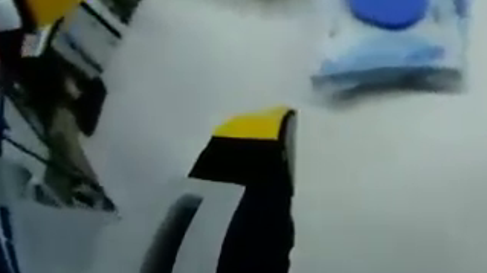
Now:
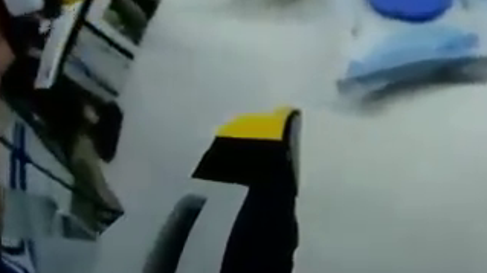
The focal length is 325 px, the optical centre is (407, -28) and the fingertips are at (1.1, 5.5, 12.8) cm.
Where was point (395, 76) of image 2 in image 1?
[365, 79]
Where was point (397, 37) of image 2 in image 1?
[371, 42]
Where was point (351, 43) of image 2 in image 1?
[328, 43]
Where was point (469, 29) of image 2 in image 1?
[437, 42]
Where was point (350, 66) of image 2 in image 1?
[324, 64]
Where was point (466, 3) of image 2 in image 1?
[437, 17]
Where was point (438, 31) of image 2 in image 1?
[408, 40]
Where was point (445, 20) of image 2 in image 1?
[416, 31]
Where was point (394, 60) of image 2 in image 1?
[365, 63]
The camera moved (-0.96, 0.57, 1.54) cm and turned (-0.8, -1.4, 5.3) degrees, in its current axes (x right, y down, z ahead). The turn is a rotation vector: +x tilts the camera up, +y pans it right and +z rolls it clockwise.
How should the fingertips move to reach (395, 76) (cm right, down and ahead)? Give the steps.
Match in image 1: (365, 79)
Lens distortion: too large to triangulate
Depth by eye ≈ 18.9 cm
Right of the camera ≈ -0.7 cm
Down from the camera ≈ 6.4 cm
From the fingertips = (right, down, depth) - fingertips = (-0.7, 6.4, 18.9) - (1.1, 5.5, 12.8) = (-1.8, 0.9, 6.1) cm
Between the fingers? no
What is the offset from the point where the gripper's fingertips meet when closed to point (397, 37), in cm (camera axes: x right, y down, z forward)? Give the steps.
Match in image 1: (371, 42)
Lens distortion: small
Without the rotation = (371, 42) rotated by (0.8, 1.4, -5.3) degrees = (385, 40)
Shift in x = 385 - 397 = -12 px
Pixels from centre = 385 - 407 = -22 px
Depth = (focal length · move right - pixels from centre · move ahead) / shift = (325 · (-0.96) - (-22) · 1.54) / (-12) = (-312 - (-33.88)) / (-12) = -278.12 / (-12) = 23.2 cm
Right of the camera = (x - centre x) · depth / focal length = (397 - 407) · 23.2 / 325 = -0.7 cm
Down from the camera = (y - centre y) · depth / focal length = (37 - (-28)) · 23.2 / 325 = 4.6 cm
From the fingertips = (right, down, depth) - fingertips = (-0.7, 4.6, 23.2) - (1.1, 5.5, 12.8) = (-1.8, -0.9, 10.4) cm
Between the fingers? no
